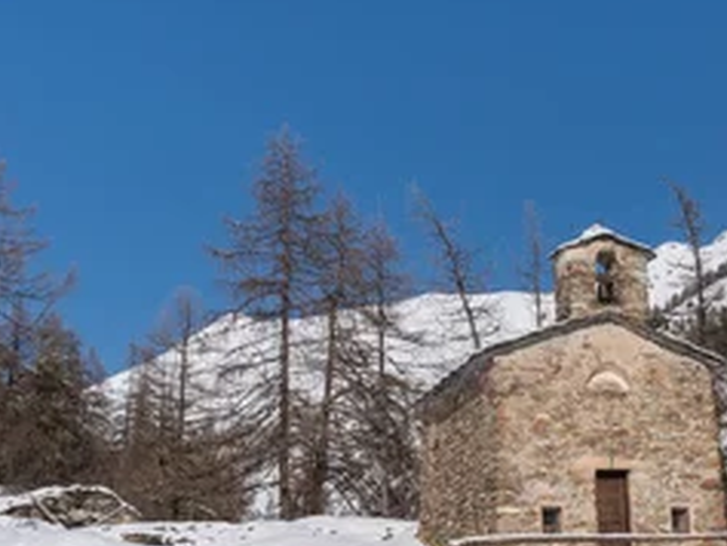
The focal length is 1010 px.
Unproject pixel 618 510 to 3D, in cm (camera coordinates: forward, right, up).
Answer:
(1879, 488, -458)

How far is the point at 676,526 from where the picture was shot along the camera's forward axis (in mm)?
18873

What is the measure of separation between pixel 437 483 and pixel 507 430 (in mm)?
3770

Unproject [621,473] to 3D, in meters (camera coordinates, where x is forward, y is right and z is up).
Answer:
(18.96, 4.98, -3.90)

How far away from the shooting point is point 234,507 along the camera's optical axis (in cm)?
2888

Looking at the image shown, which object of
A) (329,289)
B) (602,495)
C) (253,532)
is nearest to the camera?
(602,495)

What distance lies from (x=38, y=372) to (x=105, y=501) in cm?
945

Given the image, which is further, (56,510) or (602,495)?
(56,510)

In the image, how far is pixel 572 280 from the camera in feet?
69.2

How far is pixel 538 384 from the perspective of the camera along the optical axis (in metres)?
19.1

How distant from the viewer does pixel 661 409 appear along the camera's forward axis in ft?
63.4

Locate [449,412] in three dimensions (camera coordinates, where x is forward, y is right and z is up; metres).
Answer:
(21.76, 1.88, -3.02)

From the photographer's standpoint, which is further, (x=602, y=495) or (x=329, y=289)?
(x=329, y=289)

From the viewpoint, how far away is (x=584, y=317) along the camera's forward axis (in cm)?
1931

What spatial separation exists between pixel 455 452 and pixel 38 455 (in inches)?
649

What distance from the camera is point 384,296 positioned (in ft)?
98.3

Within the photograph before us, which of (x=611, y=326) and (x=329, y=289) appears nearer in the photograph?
(x=611, y=326)

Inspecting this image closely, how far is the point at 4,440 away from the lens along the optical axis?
30.7 metres

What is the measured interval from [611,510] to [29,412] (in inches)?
766

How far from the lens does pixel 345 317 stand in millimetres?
29240

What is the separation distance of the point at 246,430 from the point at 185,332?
12.4 m

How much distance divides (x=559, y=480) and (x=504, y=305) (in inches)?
630

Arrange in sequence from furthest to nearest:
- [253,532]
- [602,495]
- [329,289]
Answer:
[329,289], [253,532], [602,495]
